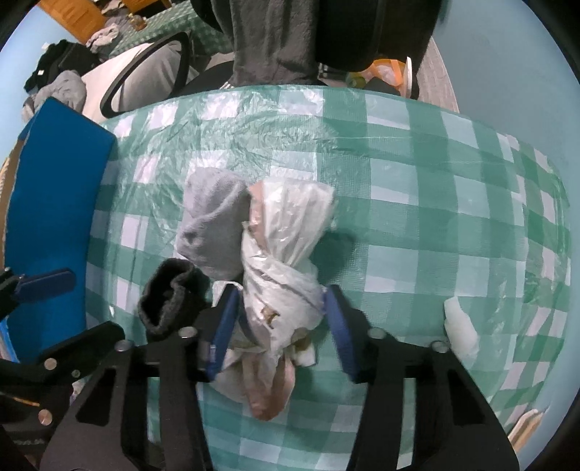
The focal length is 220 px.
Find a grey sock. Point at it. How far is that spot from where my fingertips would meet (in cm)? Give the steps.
Where the fingertips would meet: at (282, 296), depth ≈ 12.9 cm
Grey sock: at (216, 196), depth ≈ 11.1 cm
Ahead = object depth - fingertip depth = 11.1 - 12.9 = -1.8 cm
Right of the fingertips ≈ -3.4 cm
Down from the fingertips ≈ -5.6 cm
Distance = √(ahead² + right² + down²) = √((-1.8)² + (-3.4)² + (-5.6)²) = 6.8 cm
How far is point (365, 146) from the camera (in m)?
0.142
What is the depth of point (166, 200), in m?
0.166
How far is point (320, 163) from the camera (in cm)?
14.7
